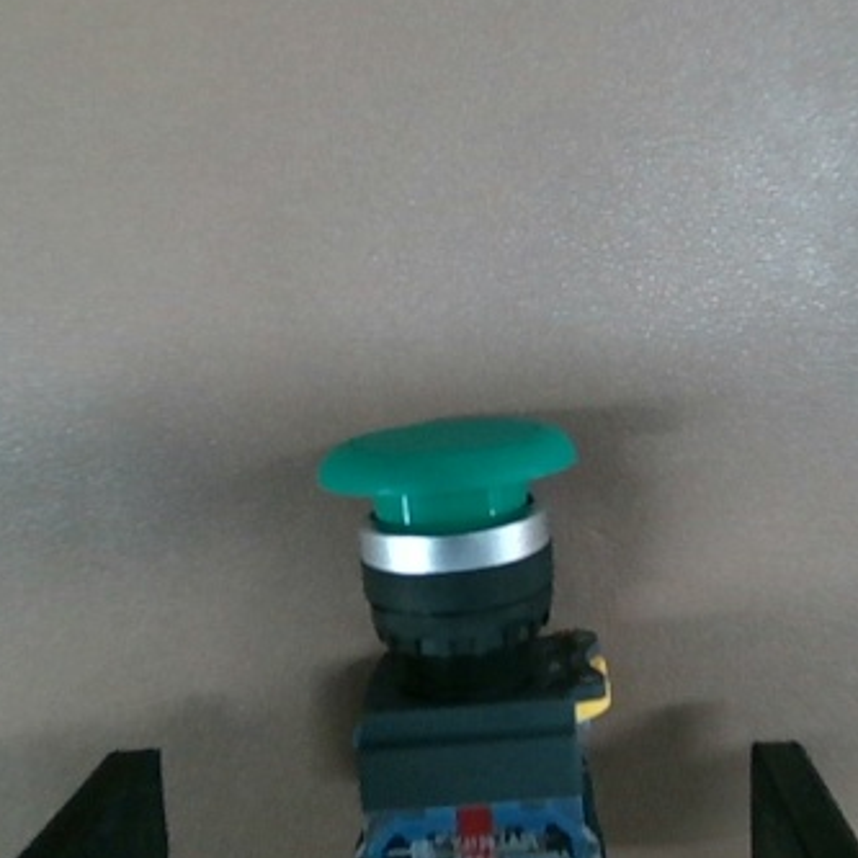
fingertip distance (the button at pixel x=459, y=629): 1.1 inches
